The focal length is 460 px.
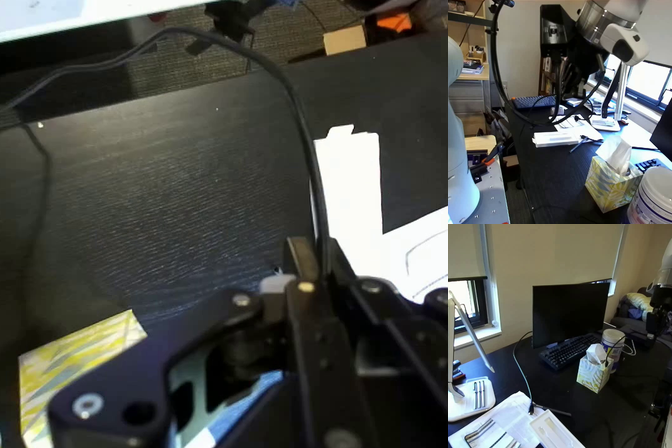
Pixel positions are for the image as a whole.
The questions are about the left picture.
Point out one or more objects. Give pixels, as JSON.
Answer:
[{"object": "black cable", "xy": [309, 141]}]

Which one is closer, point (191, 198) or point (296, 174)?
point (191, 198)

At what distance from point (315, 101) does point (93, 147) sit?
0.849 ft

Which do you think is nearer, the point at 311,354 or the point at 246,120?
the point at 311,354

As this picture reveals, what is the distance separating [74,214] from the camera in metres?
0.439

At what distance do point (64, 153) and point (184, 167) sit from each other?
4.64 inches

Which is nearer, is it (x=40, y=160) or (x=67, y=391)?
(x=67, y=391)

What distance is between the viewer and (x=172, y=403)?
94mm

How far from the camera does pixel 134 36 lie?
1066 mm

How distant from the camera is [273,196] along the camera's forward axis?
530mm

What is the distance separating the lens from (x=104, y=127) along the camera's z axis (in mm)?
440

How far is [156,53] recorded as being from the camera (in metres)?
1.155

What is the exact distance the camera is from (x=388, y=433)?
3.18 inches

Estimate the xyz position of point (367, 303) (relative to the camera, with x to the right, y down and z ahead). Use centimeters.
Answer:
(3.8, 2.1, 12.1)

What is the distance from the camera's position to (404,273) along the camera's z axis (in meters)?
0.631

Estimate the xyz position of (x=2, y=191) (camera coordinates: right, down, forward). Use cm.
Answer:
(-19.4, -2.9, 41.1)

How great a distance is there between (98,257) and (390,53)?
1.391ft
